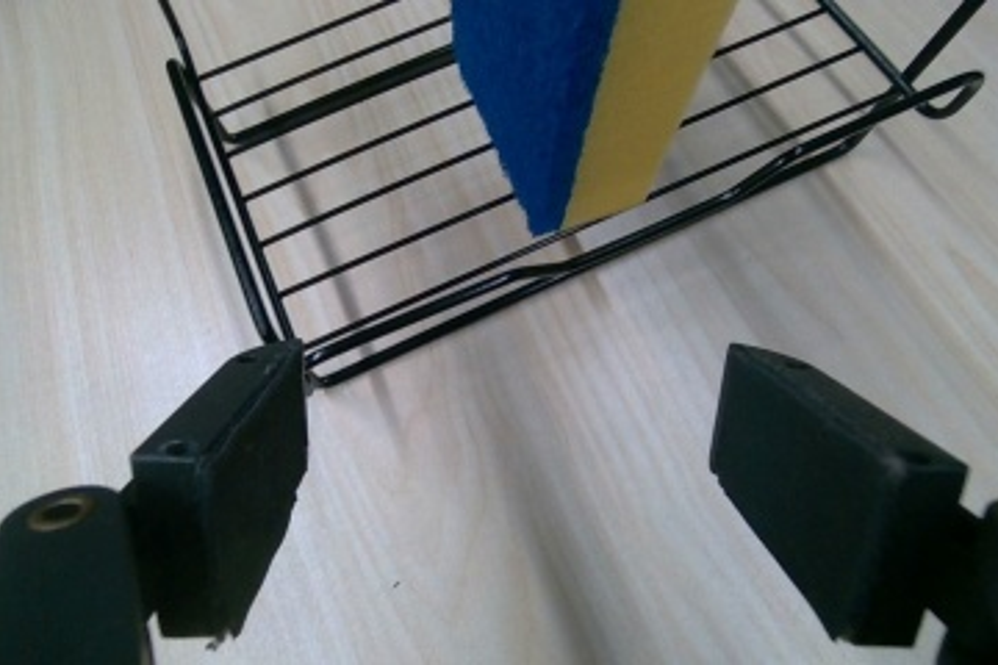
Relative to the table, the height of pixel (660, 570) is 0.0 cm.
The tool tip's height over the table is 7.6 cm.
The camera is 18.4 cm above the table.
